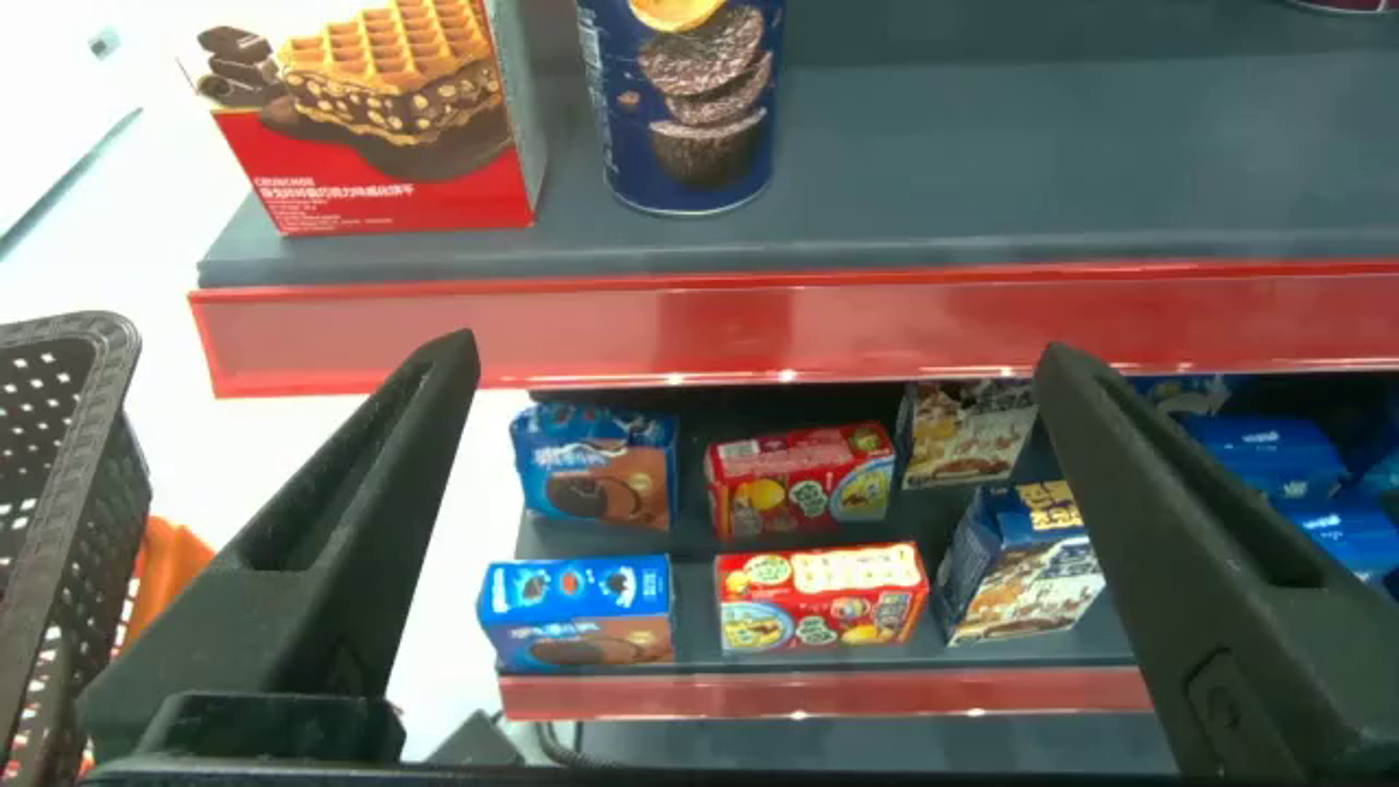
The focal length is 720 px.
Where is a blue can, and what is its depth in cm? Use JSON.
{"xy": [683, 55], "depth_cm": 21.2}
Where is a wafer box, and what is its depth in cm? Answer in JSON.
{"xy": [366, 95], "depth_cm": 21.4}
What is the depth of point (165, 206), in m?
1.698
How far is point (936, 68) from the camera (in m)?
0.329
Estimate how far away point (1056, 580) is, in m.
0.487
